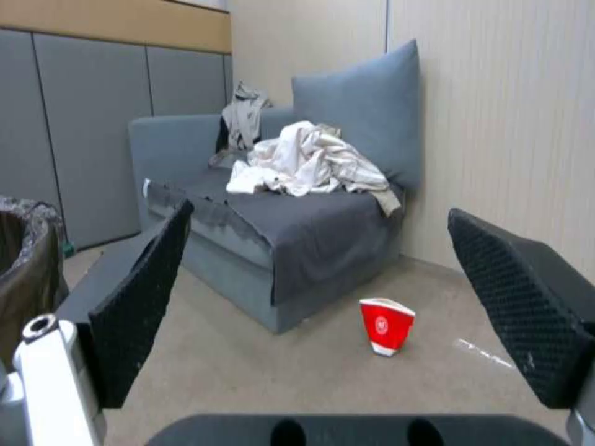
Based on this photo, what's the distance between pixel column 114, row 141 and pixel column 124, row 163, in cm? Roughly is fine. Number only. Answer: 11
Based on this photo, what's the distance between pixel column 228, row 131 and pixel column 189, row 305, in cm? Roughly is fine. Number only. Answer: 107
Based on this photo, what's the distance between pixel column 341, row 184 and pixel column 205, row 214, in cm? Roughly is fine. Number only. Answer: 52
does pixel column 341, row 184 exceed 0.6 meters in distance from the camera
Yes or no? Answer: yes
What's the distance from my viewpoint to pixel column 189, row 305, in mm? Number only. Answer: 1138
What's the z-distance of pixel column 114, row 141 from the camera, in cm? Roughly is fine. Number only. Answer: 175
